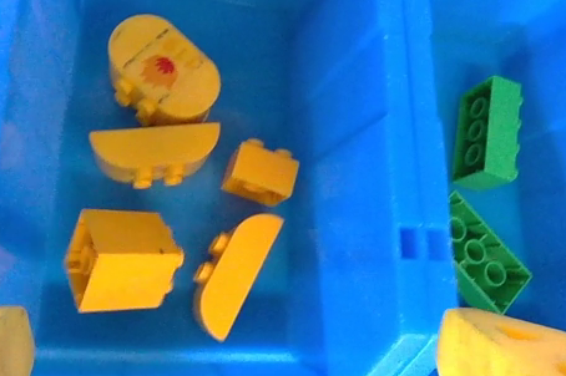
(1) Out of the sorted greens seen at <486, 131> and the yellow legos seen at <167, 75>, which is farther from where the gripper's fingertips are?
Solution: sorted greens
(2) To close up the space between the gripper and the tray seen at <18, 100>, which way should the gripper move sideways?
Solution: left
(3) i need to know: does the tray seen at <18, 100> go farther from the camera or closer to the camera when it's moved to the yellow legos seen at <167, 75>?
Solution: farther
